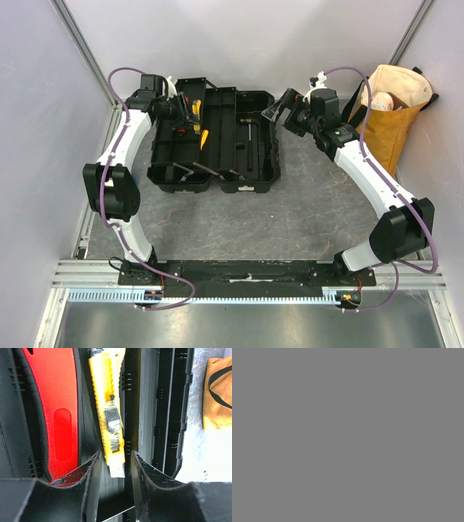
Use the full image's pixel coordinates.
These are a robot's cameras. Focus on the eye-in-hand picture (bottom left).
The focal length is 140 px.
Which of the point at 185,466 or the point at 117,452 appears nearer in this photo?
the point at 117,452

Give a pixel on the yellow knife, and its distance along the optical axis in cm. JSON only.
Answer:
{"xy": [110, 417], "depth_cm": 13.4}

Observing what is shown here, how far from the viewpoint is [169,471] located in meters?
0.411

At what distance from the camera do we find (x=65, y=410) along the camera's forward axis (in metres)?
0.107

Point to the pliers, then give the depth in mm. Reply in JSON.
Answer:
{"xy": [60, 409], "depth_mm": 105}

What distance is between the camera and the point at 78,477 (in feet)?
0.260

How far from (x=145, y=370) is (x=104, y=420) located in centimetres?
13.3

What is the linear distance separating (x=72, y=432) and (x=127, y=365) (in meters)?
0.083

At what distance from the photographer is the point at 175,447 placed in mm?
383

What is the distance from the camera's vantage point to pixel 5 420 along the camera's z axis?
0.338 feet

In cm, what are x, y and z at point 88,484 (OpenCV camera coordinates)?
(-1.7, 2.9, 8.3)

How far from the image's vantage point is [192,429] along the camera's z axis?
24.29 inches

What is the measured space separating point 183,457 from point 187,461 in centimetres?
4.8

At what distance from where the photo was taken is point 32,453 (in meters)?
0.113

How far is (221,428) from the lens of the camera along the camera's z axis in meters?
0.606

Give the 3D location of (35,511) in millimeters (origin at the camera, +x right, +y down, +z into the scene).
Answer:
(-22, 20, 36)

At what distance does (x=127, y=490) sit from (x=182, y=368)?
0.304 metres

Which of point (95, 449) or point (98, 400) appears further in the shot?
point (95, 449)
